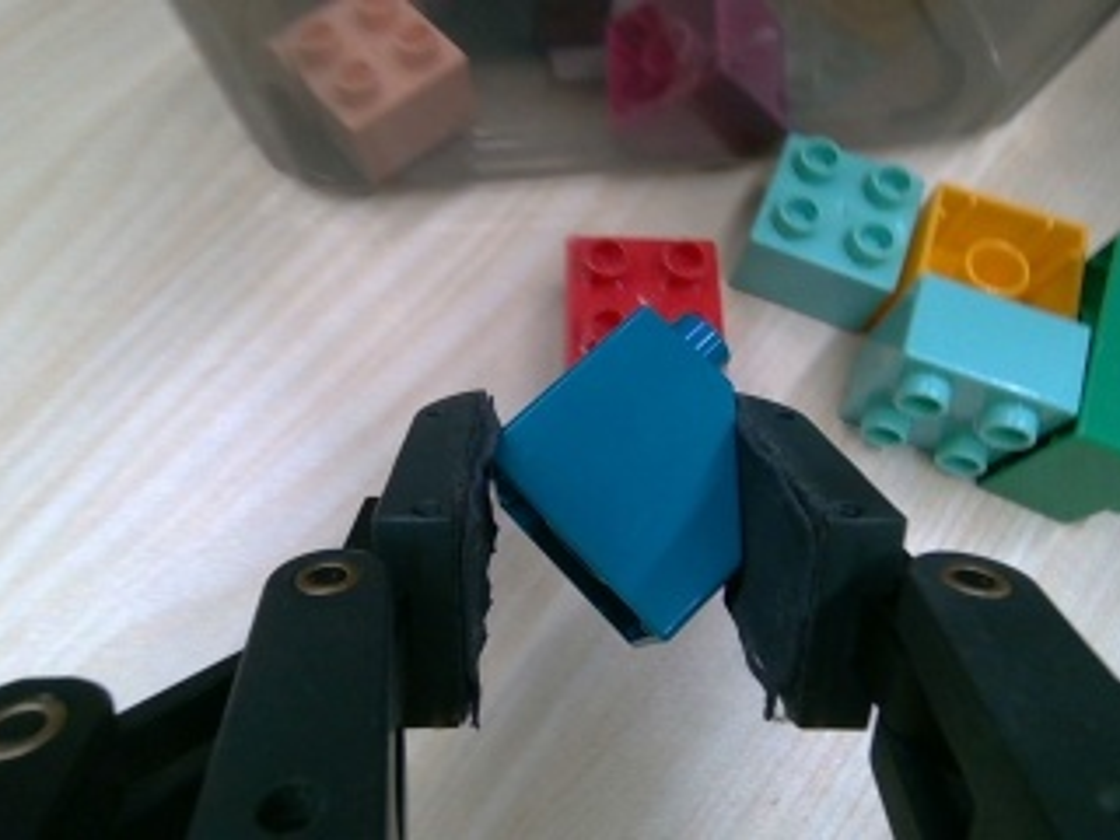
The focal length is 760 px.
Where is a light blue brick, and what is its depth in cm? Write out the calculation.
Position in the image: (841, 208)
Endpoints: (803, 309), (860, 158)
Apparent size = sqrt((860 - 803)^2 + (309 - 158)^2) = 161 px
Physical size: about 3.5 cm
Distance from the camera = focal length * physical size / apparent size = 760 * 3.5 / 161 = 16.5 cm
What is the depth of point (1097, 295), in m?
0.146
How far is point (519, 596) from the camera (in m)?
0.151
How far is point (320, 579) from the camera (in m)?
0.073
